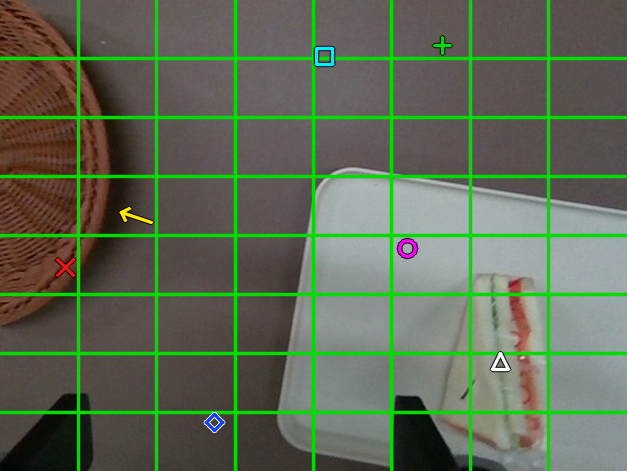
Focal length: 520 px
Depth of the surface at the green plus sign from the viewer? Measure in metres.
0.435 meters
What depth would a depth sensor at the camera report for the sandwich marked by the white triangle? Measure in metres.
0.428 meters
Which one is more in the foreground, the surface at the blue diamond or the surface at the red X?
the surface at the red X
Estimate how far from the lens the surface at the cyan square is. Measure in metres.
0.440 meters
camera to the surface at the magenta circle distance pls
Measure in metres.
0.459 meters
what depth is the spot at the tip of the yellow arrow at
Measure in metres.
0.464 meters
